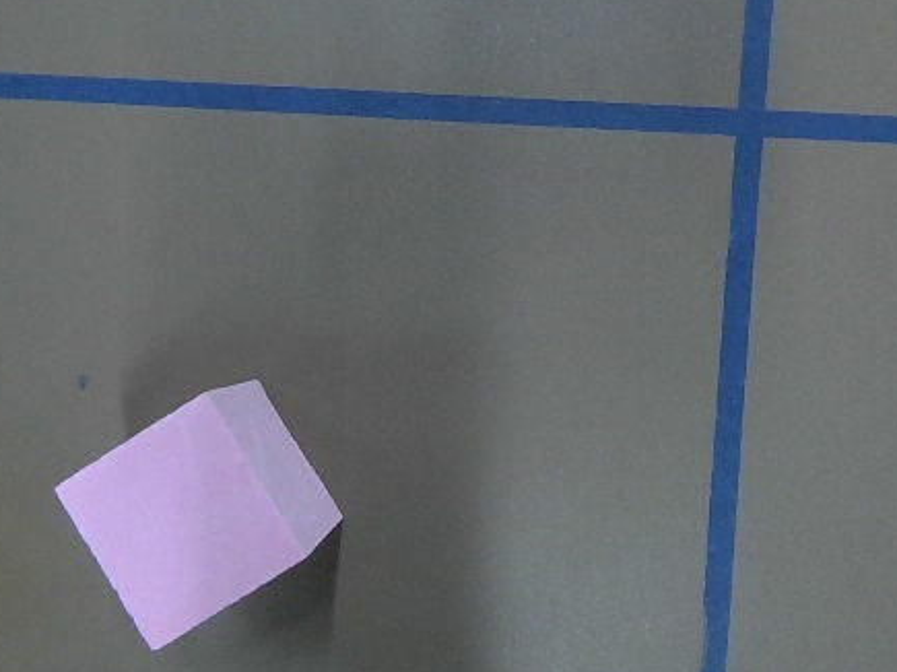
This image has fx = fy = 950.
the lilac block at [192, 514] aperture needed (millimeters) = 78
